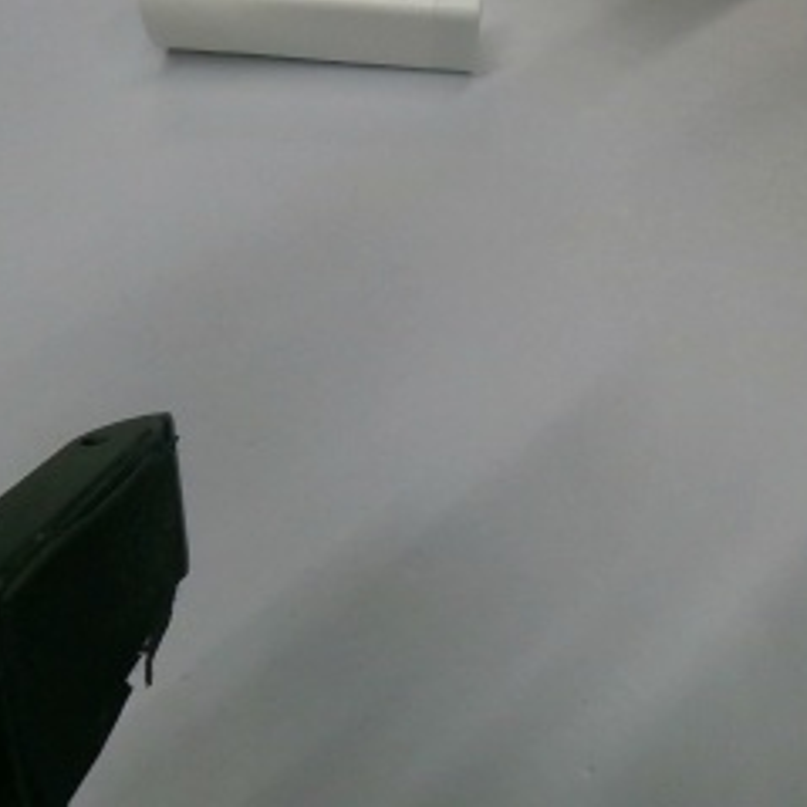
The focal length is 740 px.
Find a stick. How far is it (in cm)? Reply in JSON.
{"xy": [312, 35], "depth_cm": 19.3}
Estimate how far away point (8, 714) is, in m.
0.060
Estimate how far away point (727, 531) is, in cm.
14.3
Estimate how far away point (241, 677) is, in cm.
13.1
